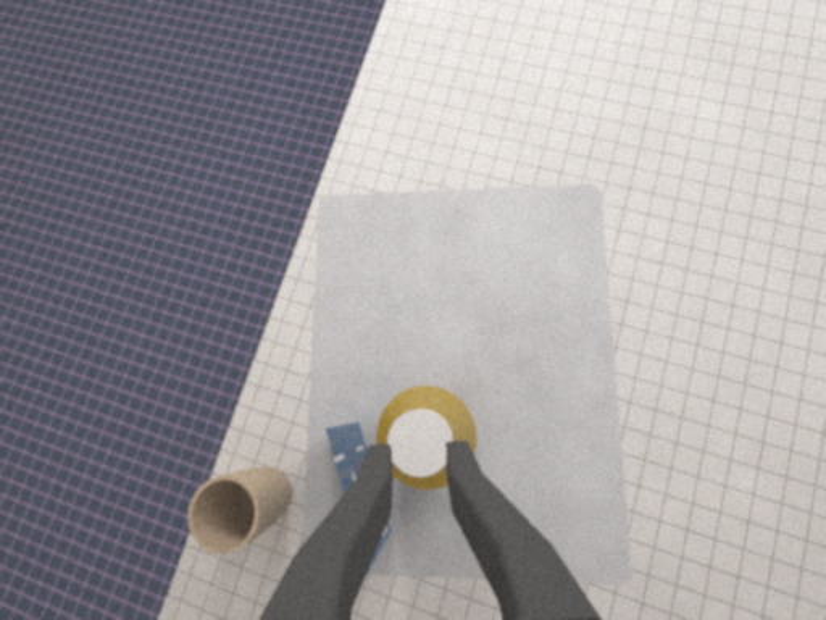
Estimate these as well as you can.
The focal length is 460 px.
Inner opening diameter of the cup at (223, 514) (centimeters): 4.0
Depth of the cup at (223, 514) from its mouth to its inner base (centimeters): 6.1
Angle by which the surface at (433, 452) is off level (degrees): 0
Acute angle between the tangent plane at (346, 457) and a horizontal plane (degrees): 90
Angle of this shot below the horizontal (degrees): 77
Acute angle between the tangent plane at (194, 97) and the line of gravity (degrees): 90
